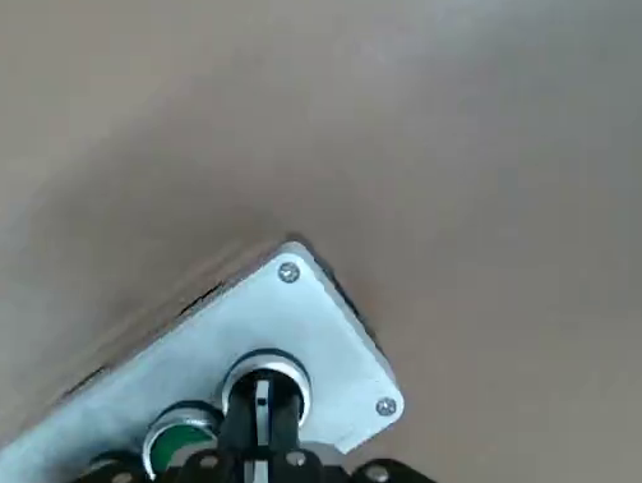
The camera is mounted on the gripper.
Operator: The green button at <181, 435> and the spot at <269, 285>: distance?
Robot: ~6 centimeters.
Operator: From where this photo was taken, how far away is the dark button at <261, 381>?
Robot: ~16 centimeters.
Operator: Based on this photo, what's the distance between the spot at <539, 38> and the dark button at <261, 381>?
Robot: ~19 centimeters.
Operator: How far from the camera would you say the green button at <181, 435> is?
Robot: ~16 centimeters.
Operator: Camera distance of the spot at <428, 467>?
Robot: ~24 centimeters.
